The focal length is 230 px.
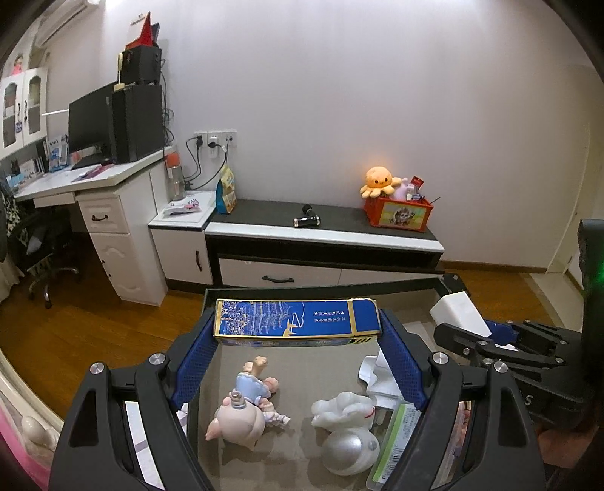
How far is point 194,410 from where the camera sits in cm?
12.7

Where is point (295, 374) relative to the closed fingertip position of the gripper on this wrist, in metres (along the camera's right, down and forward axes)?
(-0.001, 0.089, 0.075)

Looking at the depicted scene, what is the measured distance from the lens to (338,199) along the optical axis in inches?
50.73

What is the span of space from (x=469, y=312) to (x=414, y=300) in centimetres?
12.2

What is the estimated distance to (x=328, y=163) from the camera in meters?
1.175

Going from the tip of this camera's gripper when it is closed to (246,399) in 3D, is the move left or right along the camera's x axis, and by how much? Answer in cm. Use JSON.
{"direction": "left", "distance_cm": 3.9}

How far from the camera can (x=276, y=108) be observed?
1.013 meters

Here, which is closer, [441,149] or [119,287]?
[119,287]

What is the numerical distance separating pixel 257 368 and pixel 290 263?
898 mm

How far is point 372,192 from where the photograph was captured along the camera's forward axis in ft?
3.511

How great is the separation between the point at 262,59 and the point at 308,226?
88.5 centimetres

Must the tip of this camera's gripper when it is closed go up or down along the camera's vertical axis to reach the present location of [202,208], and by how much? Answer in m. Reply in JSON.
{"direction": "up", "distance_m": 0.230}

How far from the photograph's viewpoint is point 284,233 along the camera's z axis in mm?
1009

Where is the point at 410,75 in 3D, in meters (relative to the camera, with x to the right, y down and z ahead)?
(0.602, -0.912, 0.865)

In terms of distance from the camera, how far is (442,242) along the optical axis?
4.692 feet

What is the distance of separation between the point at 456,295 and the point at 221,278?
1.127 m

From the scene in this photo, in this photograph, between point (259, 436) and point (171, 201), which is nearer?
point (259, 436)

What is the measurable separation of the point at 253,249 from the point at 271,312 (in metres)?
0.965

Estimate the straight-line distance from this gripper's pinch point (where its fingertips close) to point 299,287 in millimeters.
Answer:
98

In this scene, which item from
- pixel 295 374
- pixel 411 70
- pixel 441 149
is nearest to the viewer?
pixel 295 374

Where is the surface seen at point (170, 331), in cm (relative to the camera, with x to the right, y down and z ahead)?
(-62.3, 40.9, 98.2)

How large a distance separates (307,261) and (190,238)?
55.1 cm

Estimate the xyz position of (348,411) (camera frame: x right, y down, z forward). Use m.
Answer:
(0.037, 0.117, 0.134)

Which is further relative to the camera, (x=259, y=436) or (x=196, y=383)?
(x=259, y=436)

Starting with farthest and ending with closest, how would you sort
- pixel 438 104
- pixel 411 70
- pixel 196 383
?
pixel 438 104
pixel 411 70
pixel 196 383

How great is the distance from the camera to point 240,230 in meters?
1.009

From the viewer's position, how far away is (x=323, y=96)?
973 mm
